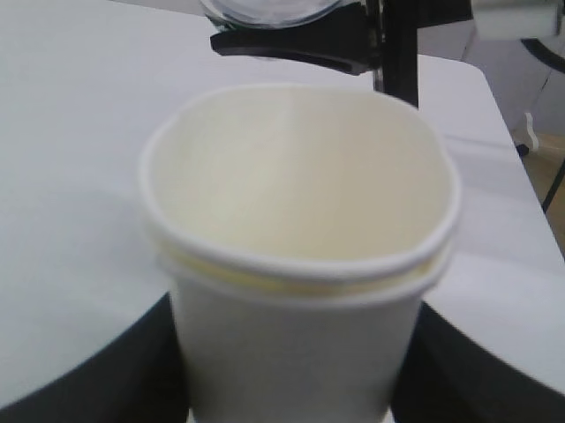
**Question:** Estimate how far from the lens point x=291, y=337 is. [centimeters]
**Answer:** 6.9 centimeters or so.

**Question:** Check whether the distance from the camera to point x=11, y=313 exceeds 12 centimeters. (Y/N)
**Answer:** Y

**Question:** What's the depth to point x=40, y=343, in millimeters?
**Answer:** Its depth is about 186 millimeters.

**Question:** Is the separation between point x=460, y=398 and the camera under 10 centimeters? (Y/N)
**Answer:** Y

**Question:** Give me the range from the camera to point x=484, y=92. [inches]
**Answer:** The depth is 17.9 inches.

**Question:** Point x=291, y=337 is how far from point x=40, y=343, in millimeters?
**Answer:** About 161 millimeters apart.

